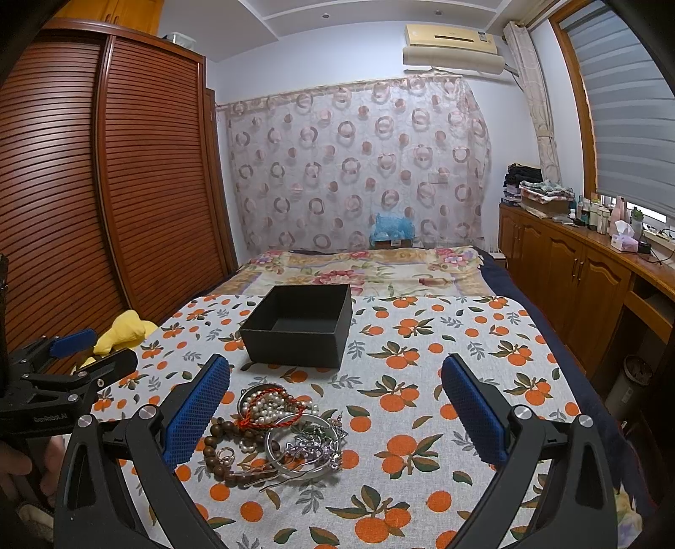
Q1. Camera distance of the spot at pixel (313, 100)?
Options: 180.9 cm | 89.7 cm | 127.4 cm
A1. 180.9 cm

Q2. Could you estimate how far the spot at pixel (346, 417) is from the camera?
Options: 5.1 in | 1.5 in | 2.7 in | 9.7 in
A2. 9.7 in

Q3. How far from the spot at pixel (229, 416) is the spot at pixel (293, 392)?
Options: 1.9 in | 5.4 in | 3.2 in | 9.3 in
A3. 3.2 in

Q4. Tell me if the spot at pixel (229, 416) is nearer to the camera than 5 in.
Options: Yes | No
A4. No

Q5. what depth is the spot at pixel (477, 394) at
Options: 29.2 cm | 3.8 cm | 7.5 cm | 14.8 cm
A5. 7.5 cm

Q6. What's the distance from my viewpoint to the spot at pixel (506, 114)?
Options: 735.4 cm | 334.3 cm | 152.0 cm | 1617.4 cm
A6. 152.0 cm

